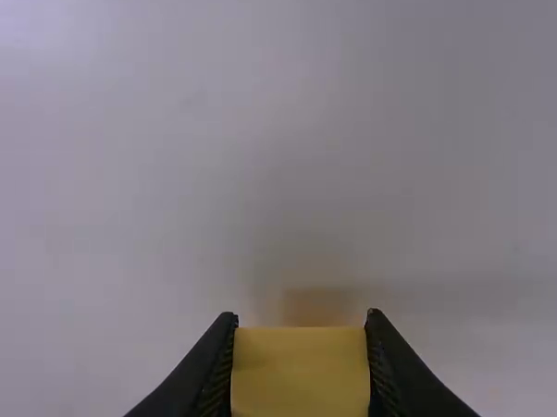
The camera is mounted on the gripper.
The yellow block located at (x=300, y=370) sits 0.012 m from the gripper's fingertips.
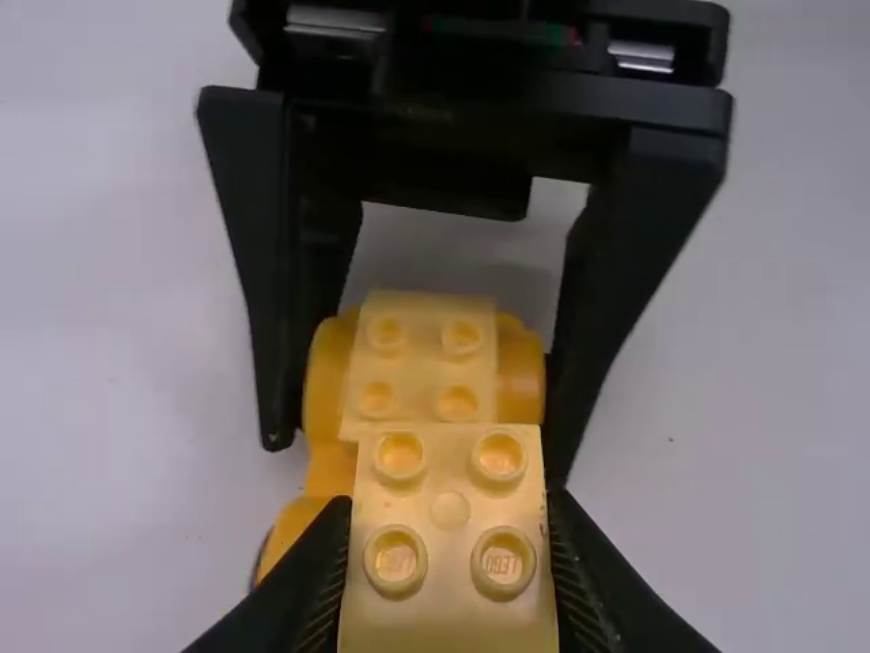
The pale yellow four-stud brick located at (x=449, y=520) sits 0.008 m from the gripper's fingertips.
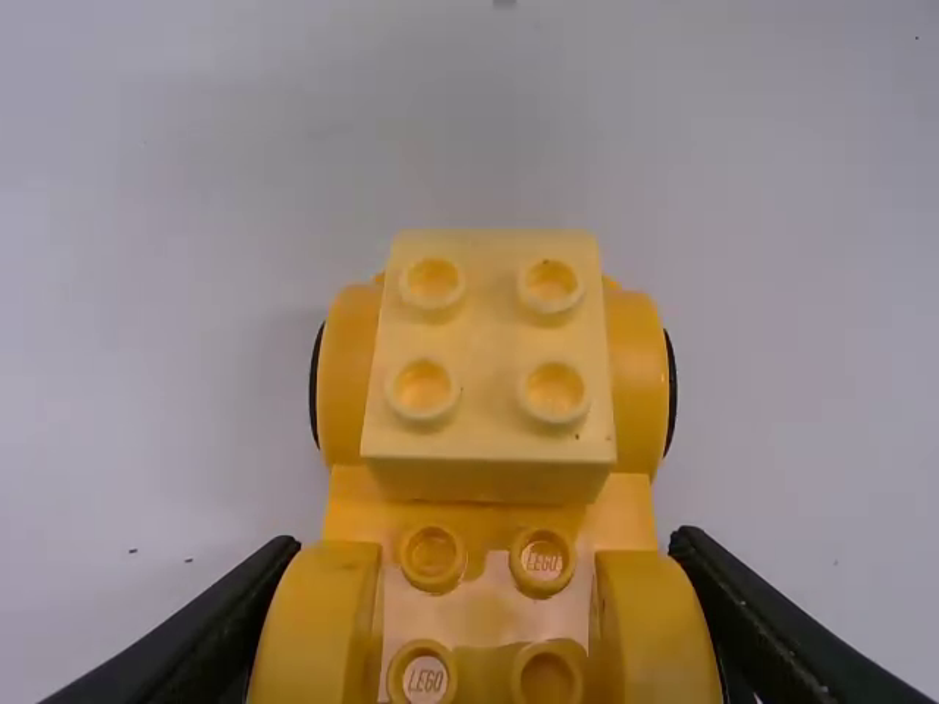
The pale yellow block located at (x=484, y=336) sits 0.040 m from the gripper's fingertips.
